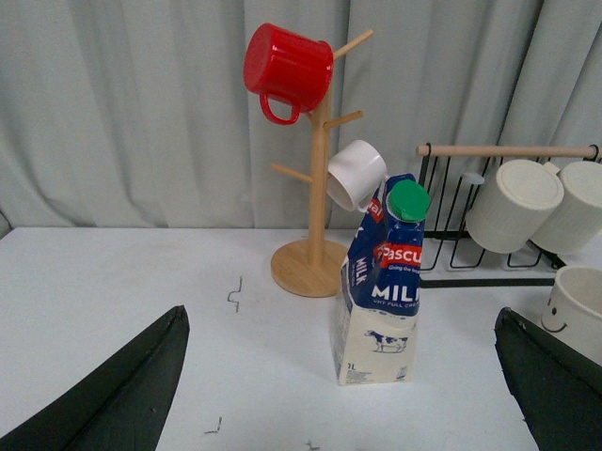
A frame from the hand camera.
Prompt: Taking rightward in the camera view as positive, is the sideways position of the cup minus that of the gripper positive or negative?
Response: Positive.

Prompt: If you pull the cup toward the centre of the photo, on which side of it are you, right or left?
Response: Left.

